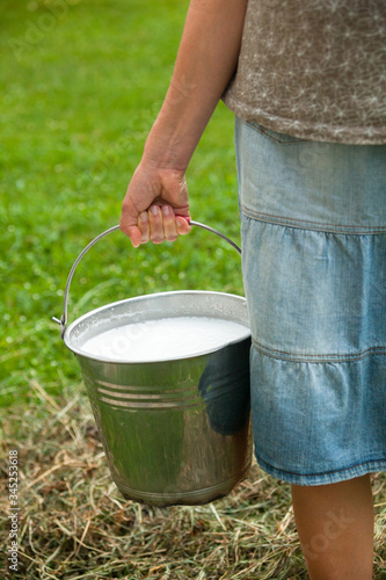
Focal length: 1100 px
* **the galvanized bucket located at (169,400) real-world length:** 0.4 meters
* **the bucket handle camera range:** 1.7 meters
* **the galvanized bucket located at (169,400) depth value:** 1.6 meters
